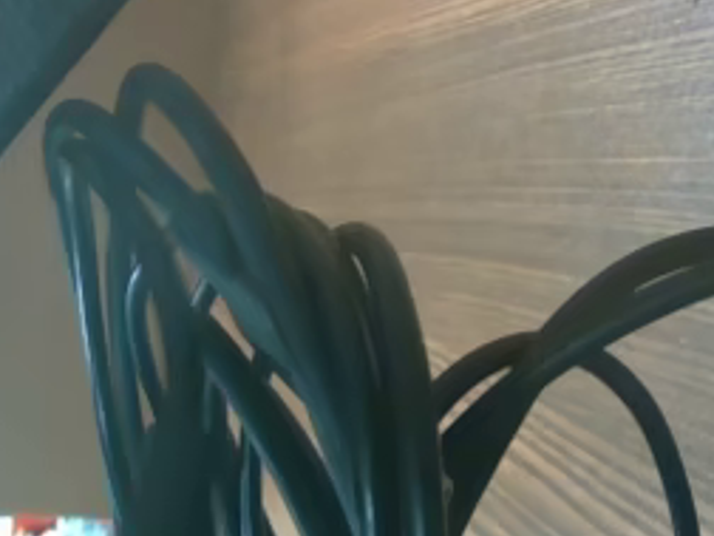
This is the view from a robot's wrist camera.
How much distance separates the camera from the spot at pixel (672, 49)?
a: 0.24 m
b: 0.44 m
a: 0.24 m
Kindly provide the distance between the spot at pixel (375, 126) and the spot at pixel (369, 506).
a: 0.37 m
b: 0.25 m
a: 0.37 m
Tell me the distance from the camera to the spot at pixel (420, 58).
a: 0.40 m
b: 0.81 m
a: 0.40 m
Please verify whether the lens is less than 0.3 m from the spot at pixel (375, 126).
a: No
b: Yes
a: No
Estimate the camera's range to the spot at pixel (321, 72).
a: 0.13 m
b: 1.06 m
c: 0.27 m
d: 0.53 m
d: 0.53 m
Quick one: depth of the spot at pixel (369, 506)?
a: 0.08 m
b: 0.04 m
a: 0.08 m
